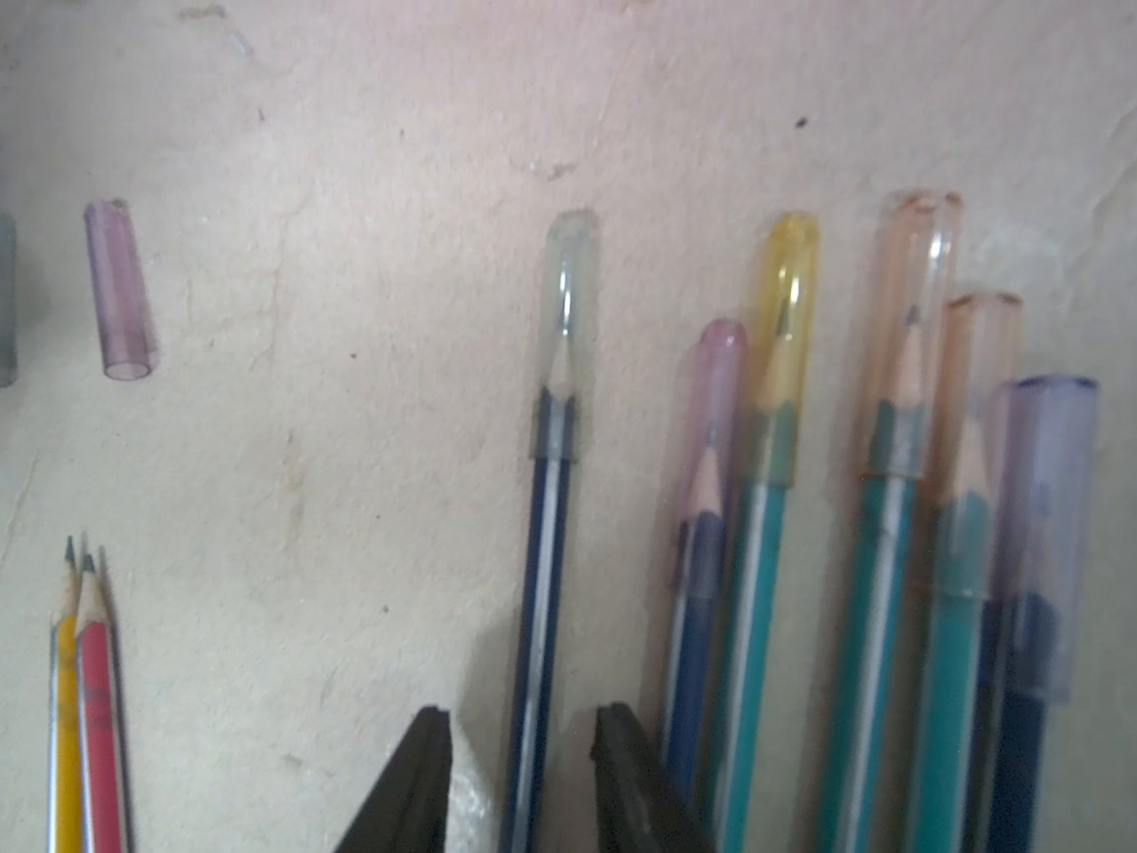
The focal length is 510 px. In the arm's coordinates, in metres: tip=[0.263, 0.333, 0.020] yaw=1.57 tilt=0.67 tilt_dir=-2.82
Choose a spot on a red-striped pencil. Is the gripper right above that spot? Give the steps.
Red-striped pencil: at (108, 841)
Spot straight below the gripper: (529, 740)
Offset right in the picture ≈ -0.099 m
Offset up in the picture ≈ -0.028 m
Picture right, in the arm's axes = (cos(yaw), sin(yaw)) = (cos(1.57), sin(1.57)) = (0.001, 1.000)
Picture up, in the arm's axes = (-sin(yaw), cos(yaw)) = (-1.000, 0.001)
Move = offset right * picture right + offset up * picture up = -0.099 * (0.001, 1.000) + (-0.028) * (-1.000, 0.001) = (0.028, -0.099) m
Target = tip + move = (0.263, 0.333) + (0.028, -0.099) = (0.291, 0.234) m
Distance to move = sqrt(0.028^2 + (-0.099)^2) = 0.103 m
Lined up (within 0.02 m)? 0.103 >= 0.02, so no
